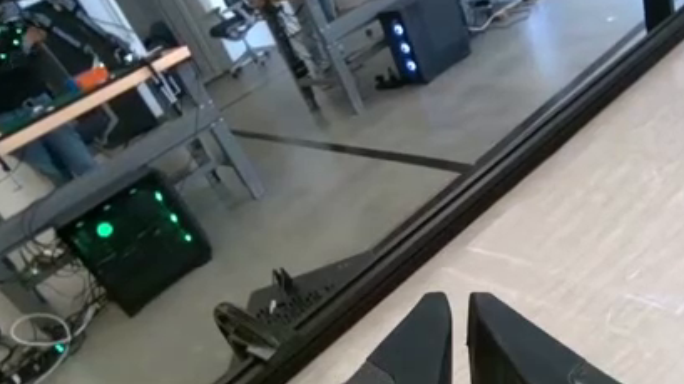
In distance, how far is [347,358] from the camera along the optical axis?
1.067ft

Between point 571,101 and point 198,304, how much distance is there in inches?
72.97

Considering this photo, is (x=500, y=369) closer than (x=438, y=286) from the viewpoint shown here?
Yes

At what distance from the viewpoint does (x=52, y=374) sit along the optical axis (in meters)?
2.11

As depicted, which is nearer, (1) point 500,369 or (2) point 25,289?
(1) point 500,369

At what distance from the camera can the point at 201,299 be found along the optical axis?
210.7 cm

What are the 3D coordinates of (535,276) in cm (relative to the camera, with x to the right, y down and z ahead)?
(12.0, 5.2, 32.0)

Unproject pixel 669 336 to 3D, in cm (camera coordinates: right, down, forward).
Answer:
(15.7, 6.9, 23.8)

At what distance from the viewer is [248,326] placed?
13.83 inches

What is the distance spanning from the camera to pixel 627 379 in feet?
0.75

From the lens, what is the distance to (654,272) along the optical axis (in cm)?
27.8

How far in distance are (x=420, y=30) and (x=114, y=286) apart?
206.1 cm

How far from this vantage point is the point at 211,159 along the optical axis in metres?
3.11

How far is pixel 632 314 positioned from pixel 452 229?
0.515 ft

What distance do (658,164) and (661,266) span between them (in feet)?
0.38

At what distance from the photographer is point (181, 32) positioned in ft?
13.90

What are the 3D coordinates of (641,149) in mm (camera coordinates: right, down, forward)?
(230, -33, 393)

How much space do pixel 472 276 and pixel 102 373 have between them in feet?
6.35

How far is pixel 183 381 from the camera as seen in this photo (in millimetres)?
1692

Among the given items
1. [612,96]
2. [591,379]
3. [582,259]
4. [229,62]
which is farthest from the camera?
[229,62]

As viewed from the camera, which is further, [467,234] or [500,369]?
[467,234]

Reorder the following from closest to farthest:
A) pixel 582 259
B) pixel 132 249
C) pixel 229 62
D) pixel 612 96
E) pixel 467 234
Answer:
pixel 582 259 < pixel 467 234 < pixel 612 96 < pixel 132 249 < pixel 229 62

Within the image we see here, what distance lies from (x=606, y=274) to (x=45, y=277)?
9.198 feet
